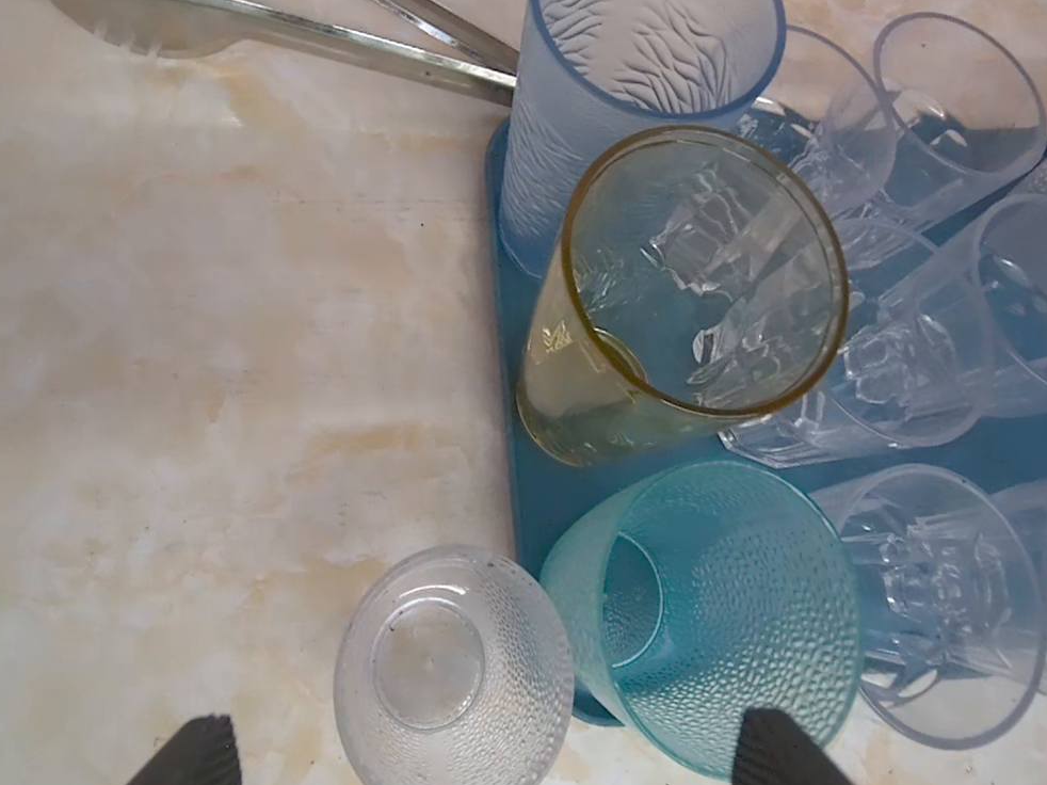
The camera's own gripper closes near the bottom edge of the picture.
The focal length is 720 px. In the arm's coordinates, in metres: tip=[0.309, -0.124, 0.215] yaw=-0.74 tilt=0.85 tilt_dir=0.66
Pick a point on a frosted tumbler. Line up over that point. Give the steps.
Frosted tumbler: at (657, 73)
Spot straight below the gripper: (384, 687)
Gap right in the picture ≈ 0.096 m
Gap up in the picture ≈ 0.217 m
Picture right, in the arm's axes = (cos(yaw), sin(yaw)) = (cos(-0.74), sin(-0.74)) = (0.738, -0.674)
Picture up, in the arm's axes = (-sin(yaw), cos(yaw)) = (0.674, 0.738)
Move = gap right × picture right + gap up × picture up = 0.096 × (0.738, -0.674) + 0.217 × (0.674, 0.738) = (0.217, 0.095) m
New position = tip + move = (0.309, -0.124) + (0.217, 0.095) = (0.526, -0.029) m
Distance to move = √(0.217² + 0.095²) = 0.237 m
Already lined up (within 0.02 m)? 0.237 ≥ 0.02, so no
